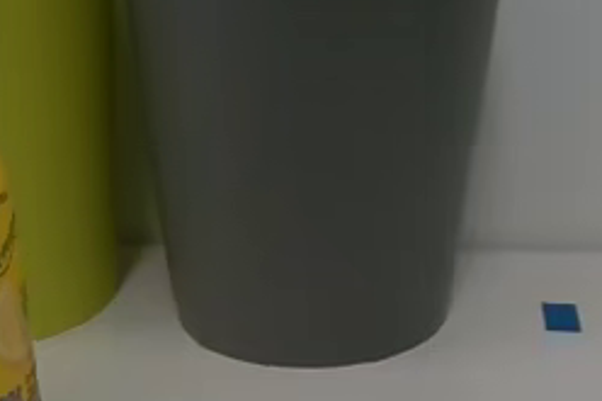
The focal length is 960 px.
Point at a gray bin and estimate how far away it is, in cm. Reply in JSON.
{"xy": [314, 103], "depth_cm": 42.2}
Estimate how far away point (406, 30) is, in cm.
41.0
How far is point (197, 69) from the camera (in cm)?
43.2
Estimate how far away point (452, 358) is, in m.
0.491
